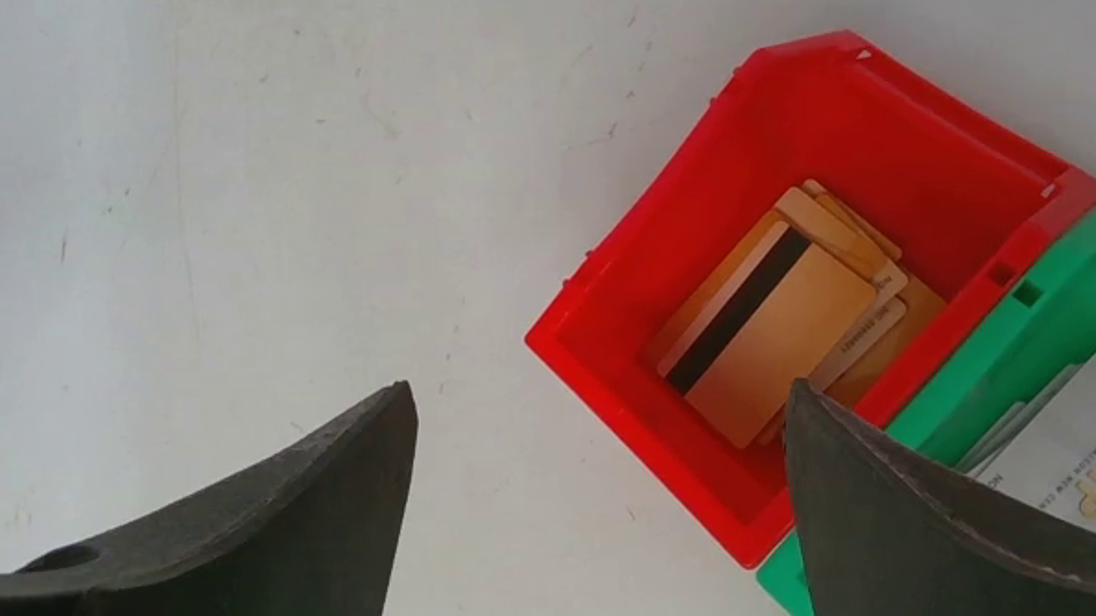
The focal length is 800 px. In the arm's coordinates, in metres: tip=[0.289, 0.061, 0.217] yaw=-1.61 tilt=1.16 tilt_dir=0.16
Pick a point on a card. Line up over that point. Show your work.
Card: pixel (790, 299)
Where the gripper would land: (798, 452)
Error right in the picture ≈ 0.003 m
Error up in the picture ≈ 0.063 m
Picture right, in the arm's axes = (cos(yaw), sin(yaw)) = (cos(-1.61), sin(-1.61)) = (-0.039, -0.999)
Picture up, in the arm's axes = (-sin(yaw), cos(yaw)) = (0.999, -0.039)
Move = error right × picture right + error up × picture up = 0.003 × (-0.039, -0.999) + 0.063 × (0.999, -0.039) = (0.063, -0.005) m
Goal = tip + move = (0.289, 0.061) + (0.063, -0.005) = (0.352, 0.056) m
Length of the move = √(0.063² + (-0.005)²) = 0.063 m
Lined up before moving (within 0.02 m)? 0.063 ≥ 0.02, so no
